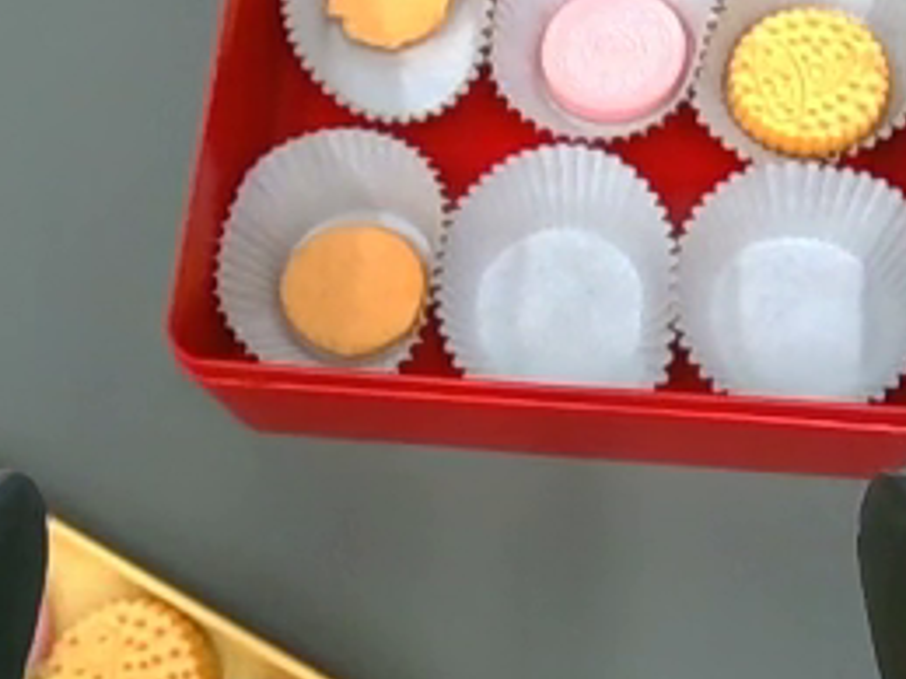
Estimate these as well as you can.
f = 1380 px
If you stood behind the camera looking the way it points, which hand would be on the side of the dotted golden cookie near [806, 85]: right or left?
a. left
b. right
-> b
With left and right reversed by mistake, which of the dotted golden cookie near [806, 85] or the round orange cookie near [355, 278] would be picked as 'the one on the right'?
a. the round orange cookie
b. the dotted golden cookie
-> a
